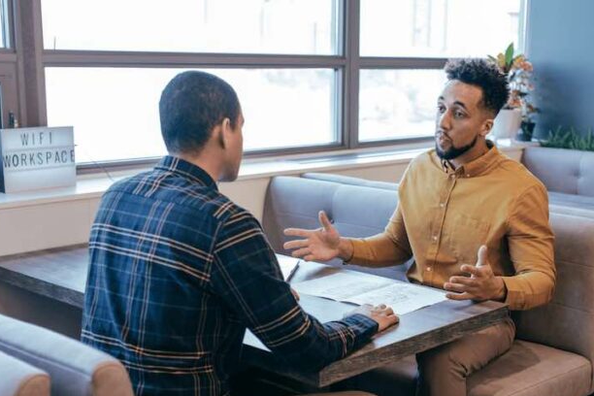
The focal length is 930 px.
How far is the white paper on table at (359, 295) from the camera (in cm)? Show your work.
Edges: (292, 283), (445, 299)
True size ≈ 36.8 cm
Size in pixels = √((445 - 292)² + (299 - 283)²) = 154 px
Depth = focal length · true size / size in pixels = 930 · 36.8 / 154 = 222.2 cm
